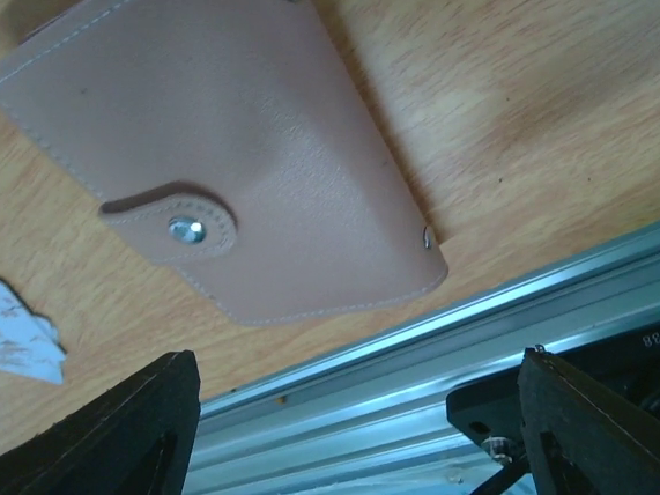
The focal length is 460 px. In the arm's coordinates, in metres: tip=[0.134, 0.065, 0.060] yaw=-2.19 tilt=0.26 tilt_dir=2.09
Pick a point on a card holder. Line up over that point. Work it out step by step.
Card holder: pixel (193, 95)
Where the gripper would land: (374, 250)
Gap right in the picture ~ -0.040 m
Gap up in the picture ~ 0.044 m
Picture right, in the arm's axes = (cos(yaw), sin(yaw)) = (cos(-2.19), sin(-2.19)) = (-0.580, -0.814)
Picture up, in the arm's axes = (-sin(yaw), cos(yaw)) = (0.814, -0.580)
Move = gap right * picture right + gap up * picture up = -0.040 * (-0.580, -0.814) + 0.044 * (0.814, -0.580) = (0.059, 0.007) m
Goal = tip + move = (0.134, 0.065) + (0.059, 0.007) = (0.193, 0.072) m
Length of the move = sqrt(0.059**2 + 0.007**2) = 0.059 m
Lined up before the move (within 0.02 m)? 0.059 >= 0.02, so no
